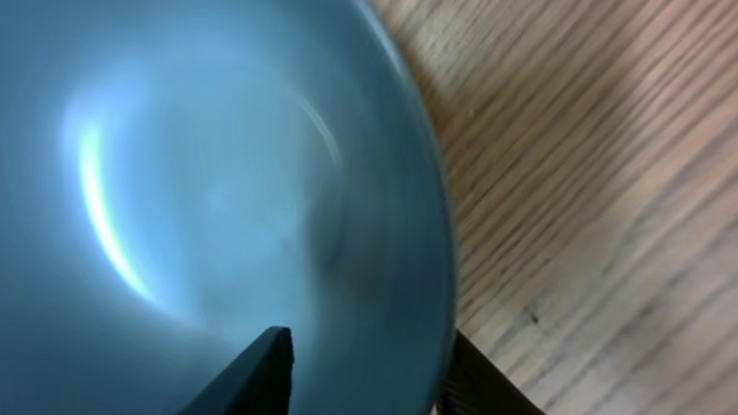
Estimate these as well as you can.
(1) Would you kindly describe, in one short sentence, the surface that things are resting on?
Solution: It is a brown surface with dark, streaky grain lines.
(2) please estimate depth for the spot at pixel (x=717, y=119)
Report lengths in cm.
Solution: 11.6
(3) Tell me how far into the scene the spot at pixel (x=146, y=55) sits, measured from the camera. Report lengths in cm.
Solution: 13.2
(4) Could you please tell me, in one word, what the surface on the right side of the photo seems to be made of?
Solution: Wood
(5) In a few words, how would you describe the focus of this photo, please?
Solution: Soft and rather blurry
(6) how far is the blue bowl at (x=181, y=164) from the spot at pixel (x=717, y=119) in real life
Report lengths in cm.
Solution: 16.5
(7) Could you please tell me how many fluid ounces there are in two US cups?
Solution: 16 fluid ounces
